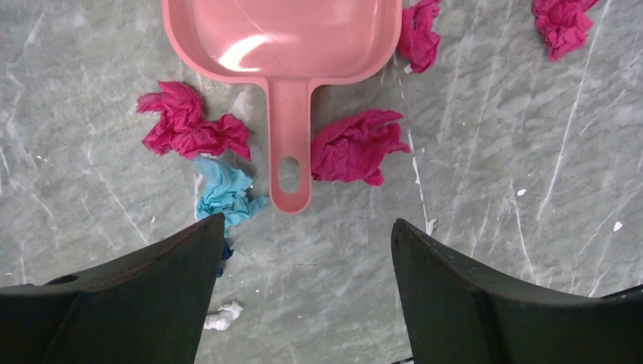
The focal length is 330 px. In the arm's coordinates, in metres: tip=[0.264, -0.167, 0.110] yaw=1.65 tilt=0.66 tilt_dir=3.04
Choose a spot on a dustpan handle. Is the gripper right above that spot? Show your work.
Dustpan handle: pixel (289, 92)
Where the gripper would land: (298, 189)
Offset right in the image ~ -0.004 m
Offset up in the image ~ 0.060 m
Image right, in the arm's axes = (cos(yaw), sin(yaw)) = (cos(1.65), sin(1.65)) = (-0.079, 0.997)
Image up, in the arm's axes = (-sin(yaw), cos(yaw)) = (-0.997, -0.079)
Move = offset right * image right + offset up * image up = -0.004 * (-0.079, 0.997) + 0.060 * (-0.997, -0.079) = (-0.060, -0.009) m
Goal = tip + move = (0.264, -0.167) + (-0.060, -0.009) = (0.204, -0.176) m
Distance to move = sqrt((-0.060)**2 + (-0.009)**2) = 0.061 m
Lined up (within 0.02 m)? 0.061 >= 0.02, so no
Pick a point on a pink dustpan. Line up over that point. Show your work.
Pink dustpan: pixel (291, 45)
Where the gripper would land: (298, 189)
Offset right in the image ~ -0.002 m
Offset up in the image ~ 0.090 m
Image right, in the arm's axes = (cos(yaw), sin(yaw)) = (cos(1.65), sin(1.65)) = (-0.079, 0.997)
Image up, in the arm's axes = (-sin(yaw), cos(yaw)) = (-0.997, -0.079)
Move = offset right * image right + offset up * image up = -0.002 * (-0.079, 0.997) + 0.090 * (-0.997, -0.079) = (-0.090, -0.009) m
Goal = tip + move = (0.264, -0.167) + (-0.090, -0.009) = (0.174, -0.176) m
Distance to move = sqrt((-0.090)**2 + (-0.009)**2) = 0.090 m
Lined up before moving (within 0.02 m)? 0.090 >= 0.02, so no
